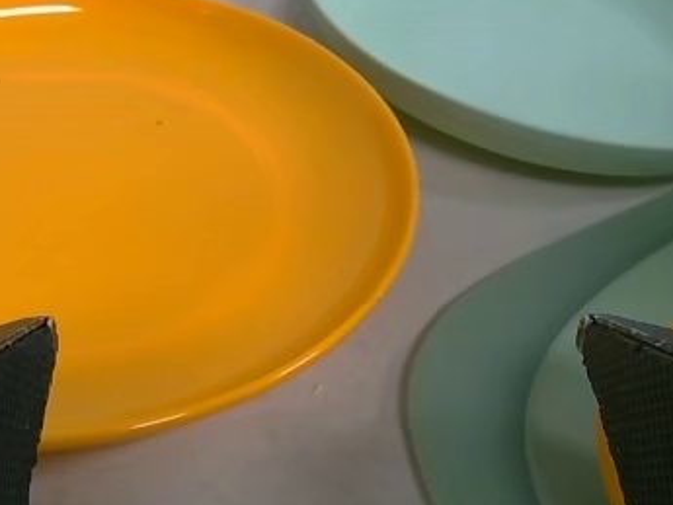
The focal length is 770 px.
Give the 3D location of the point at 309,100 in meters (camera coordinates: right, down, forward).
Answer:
(-0.009, -0.049, 0.248)

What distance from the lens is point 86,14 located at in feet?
0.88

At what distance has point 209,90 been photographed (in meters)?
0.26

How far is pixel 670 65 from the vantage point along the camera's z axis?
319 mm

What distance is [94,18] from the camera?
0.883 ft

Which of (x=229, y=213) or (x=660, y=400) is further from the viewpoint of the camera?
(x=229, y=213)

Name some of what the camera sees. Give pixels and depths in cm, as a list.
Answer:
- yellow plate (26, 194): 20.6 cm

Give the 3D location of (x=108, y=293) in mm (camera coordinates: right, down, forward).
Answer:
(-56, 10, 184)

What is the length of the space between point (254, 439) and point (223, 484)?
13 mm

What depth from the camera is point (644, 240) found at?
226mm

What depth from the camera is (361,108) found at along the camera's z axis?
24.1 centimetres

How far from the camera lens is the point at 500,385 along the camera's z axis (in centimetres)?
17.8

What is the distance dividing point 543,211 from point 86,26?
0.17m

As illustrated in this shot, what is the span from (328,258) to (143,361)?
5.6cm

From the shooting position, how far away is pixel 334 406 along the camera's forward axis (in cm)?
17.0

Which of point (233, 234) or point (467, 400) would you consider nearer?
point (467, 400)

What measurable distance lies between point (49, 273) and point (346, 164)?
0.295 ft
